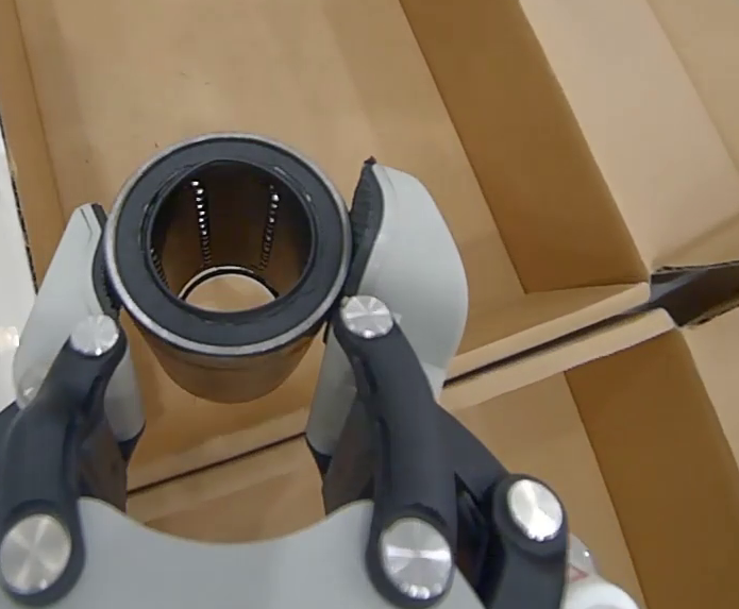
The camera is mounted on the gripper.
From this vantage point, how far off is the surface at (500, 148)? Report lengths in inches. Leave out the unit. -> 9.8
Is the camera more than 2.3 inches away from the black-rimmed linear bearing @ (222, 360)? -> yes
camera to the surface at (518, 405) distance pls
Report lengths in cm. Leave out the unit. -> 26.8
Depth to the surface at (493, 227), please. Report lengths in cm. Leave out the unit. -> 27.1
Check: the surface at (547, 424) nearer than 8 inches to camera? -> no
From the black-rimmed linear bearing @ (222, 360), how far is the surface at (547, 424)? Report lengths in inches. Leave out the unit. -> 8.3
